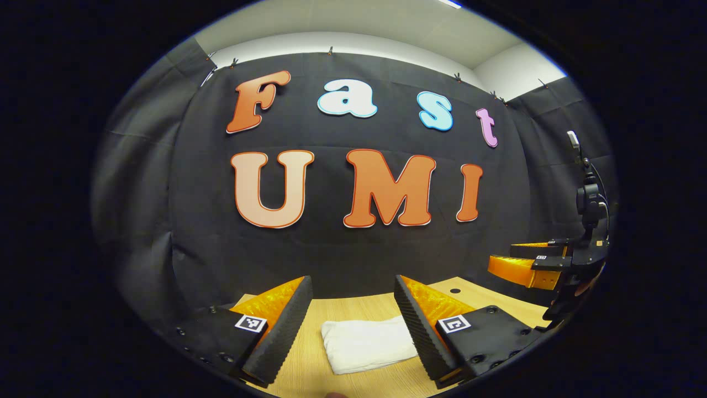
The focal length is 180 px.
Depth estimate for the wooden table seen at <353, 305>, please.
Around 53.5 centimeters.
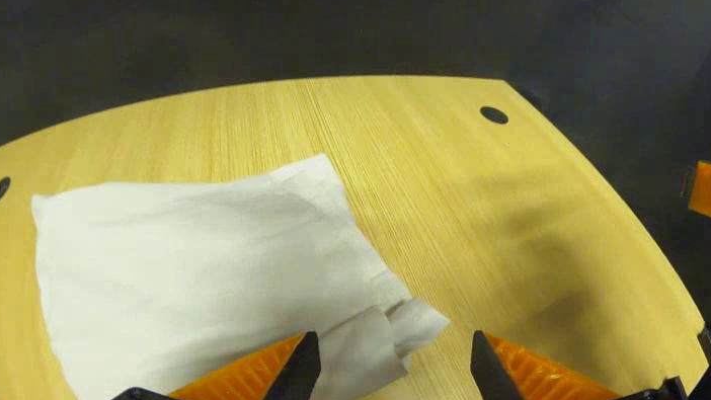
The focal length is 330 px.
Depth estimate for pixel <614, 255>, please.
Around 35.4 centimeters.
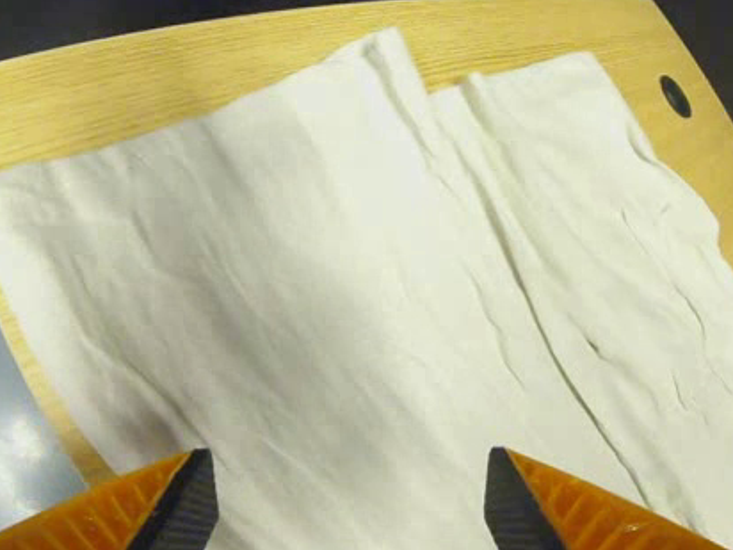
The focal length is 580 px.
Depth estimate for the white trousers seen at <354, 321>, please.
Around 27.2 centimeters.
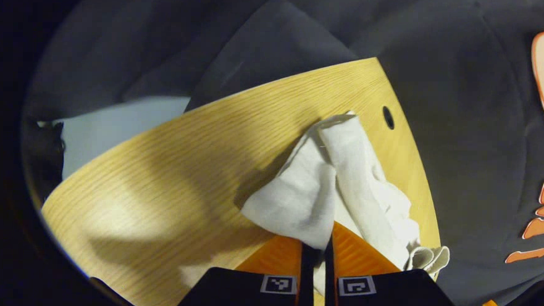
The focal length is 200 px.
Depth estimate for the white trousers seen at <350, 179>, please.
Around 16.1 centimeters.
